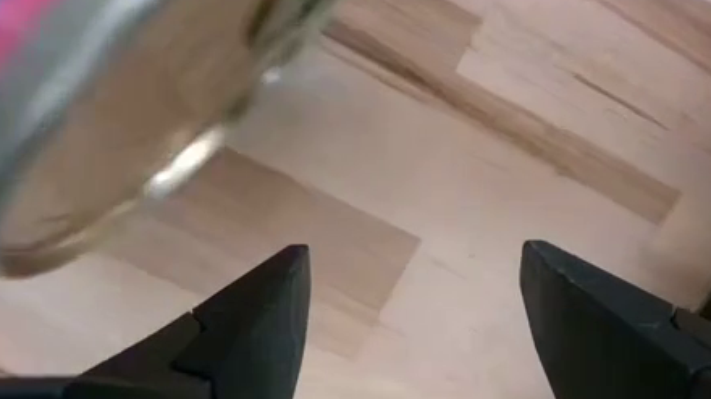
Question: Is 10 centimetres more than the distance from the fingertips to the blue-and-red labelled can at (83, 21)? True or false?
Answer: True.

